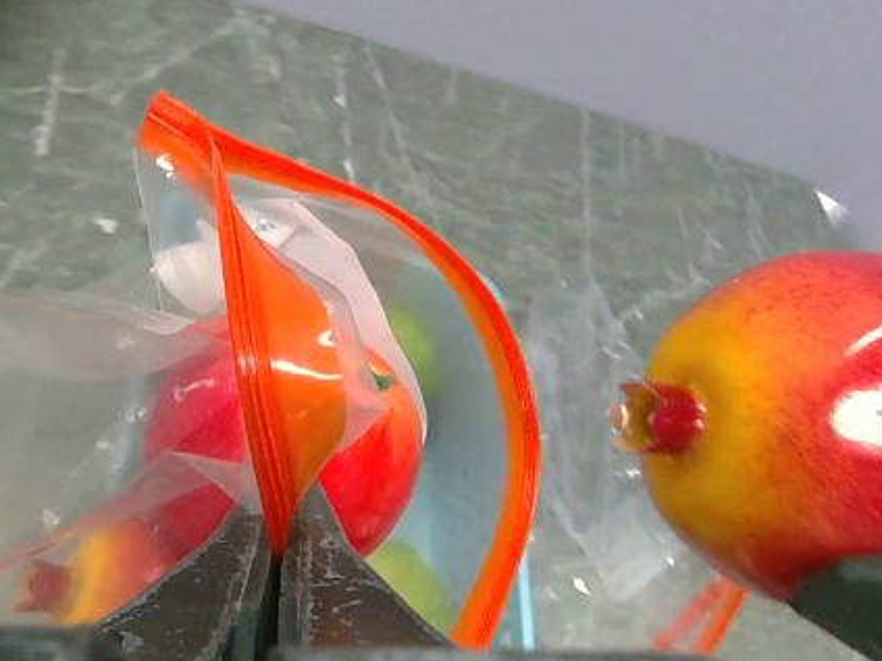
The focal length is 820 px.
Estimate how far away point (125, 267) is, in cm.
50.5
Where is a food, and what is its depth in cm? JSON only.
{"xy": [806, 420], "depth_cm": 14.9}
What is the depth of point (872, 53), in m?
0.763
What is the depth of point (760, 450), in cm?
15.4
